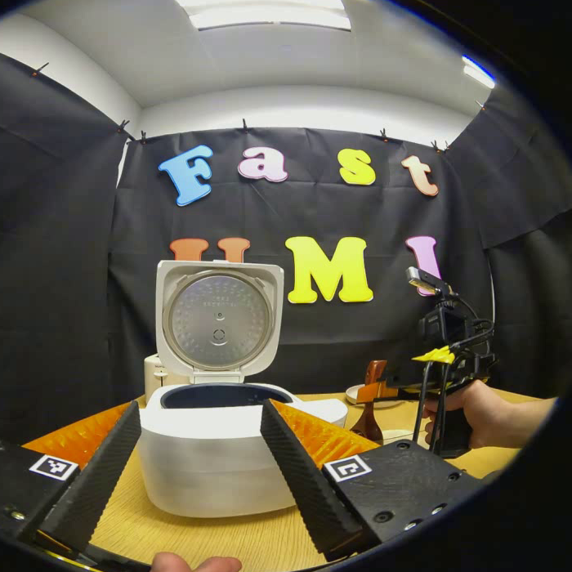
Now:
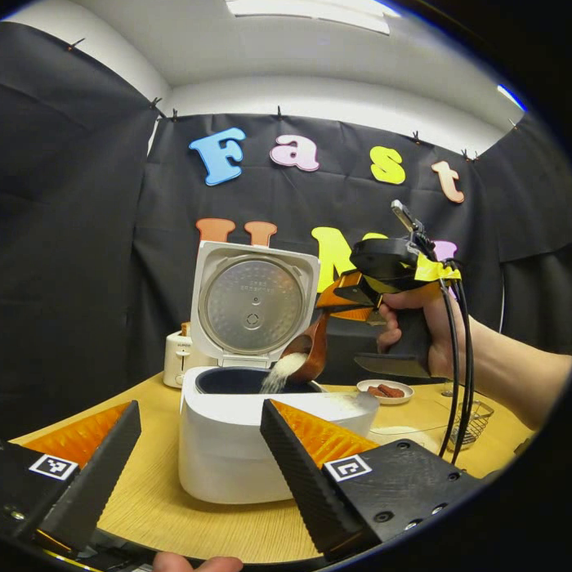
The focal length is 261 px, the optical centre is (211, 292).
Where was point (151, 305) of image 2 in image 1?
[132, 330]
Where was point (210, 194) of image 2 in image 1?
[182, 214]
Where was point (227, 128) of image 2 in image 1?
[195, 146]
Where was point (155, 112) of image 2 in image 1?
[124, 135]
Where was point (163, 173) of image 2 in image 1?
[134, 197]
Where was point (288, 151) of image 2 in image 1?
[255, 164]
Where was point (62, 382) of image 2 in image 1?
[50, 408]
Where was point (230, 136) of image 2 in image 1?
[198, 154]
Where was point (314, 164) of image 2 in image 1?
[282, 174]
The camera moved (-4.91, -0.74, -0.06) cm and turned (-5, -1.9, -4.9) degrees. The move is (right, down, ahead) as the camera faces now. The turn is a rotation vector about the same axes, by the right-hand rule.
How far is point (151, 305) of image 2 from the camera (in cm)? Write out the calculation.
In image 1: (132, 330)
Lens distortion: too large to triangulate
Depth ≈ 99.8 cm
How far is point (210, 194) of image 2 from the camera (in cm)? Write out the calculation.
In image 1: (182, 214)
Lens distortion: too large to triangulate
Depth ≈ 100.2 cm
